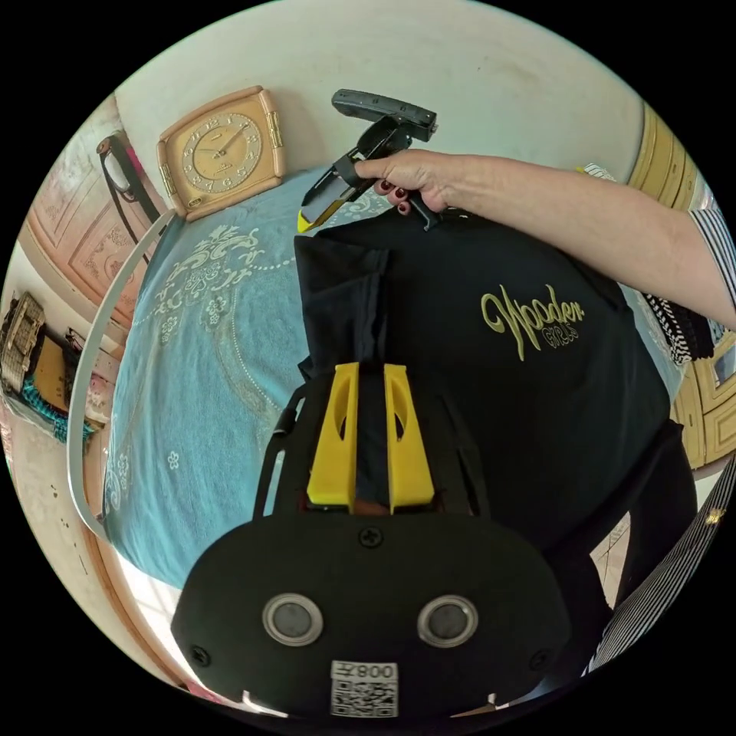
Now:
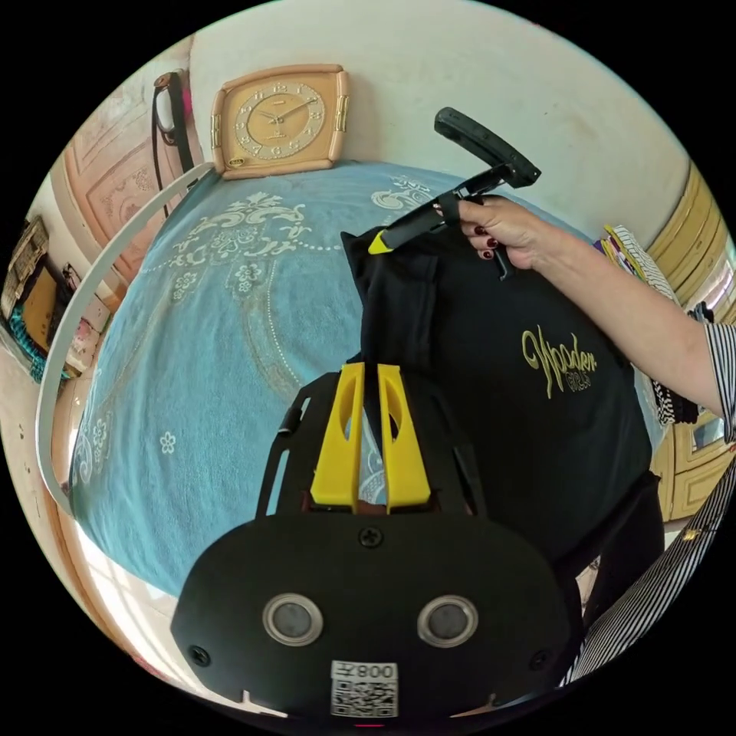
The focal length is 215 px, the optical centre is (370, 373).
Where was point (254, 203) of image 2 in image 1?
[216, 238]
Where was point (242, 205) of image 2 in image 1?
[206, 243]
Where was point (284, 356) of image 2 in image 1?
[248, 371]
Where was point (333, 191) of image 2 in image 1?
[283, 207]
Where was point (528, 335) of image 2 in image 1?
[489, 298]
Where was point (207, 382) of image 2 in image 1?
[195, 406]
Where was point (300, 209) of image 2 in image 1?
[254, 234]
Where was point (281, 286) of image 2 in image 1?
[242, 310]
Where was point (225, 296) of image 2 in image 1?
[200, 331]
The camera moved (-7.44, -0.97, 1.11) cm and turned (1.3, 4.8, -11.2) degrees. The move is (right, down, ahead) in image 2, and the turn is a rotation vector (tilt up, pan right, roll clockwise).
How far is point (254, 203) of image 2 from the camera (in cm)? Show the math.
Match in image 1: (216, 238)
Lens distortion: too large to triangulate
Estimated depth ≈ 34.0 cm
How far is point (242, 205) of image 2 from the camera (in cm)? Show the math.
Match in image 1: (206, 243)
Lens distortion: too large to triangulate
Estimated depth ≈ 33.6 cm
